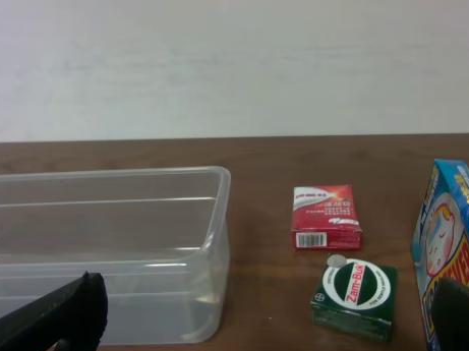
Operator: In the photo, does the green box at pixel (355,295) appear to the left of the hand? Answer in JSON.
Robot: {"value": false}
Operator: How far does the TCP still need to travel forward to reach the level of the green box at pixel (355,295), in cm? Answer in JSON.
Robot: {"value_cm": 13.2}
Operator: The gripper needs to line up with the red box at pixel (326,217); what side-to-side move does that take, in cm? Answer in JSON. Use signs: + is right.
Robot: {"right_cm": 5.9}
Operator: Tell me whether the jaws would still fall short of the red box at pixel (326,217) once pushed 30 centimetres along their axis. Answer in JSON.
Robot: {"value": false}
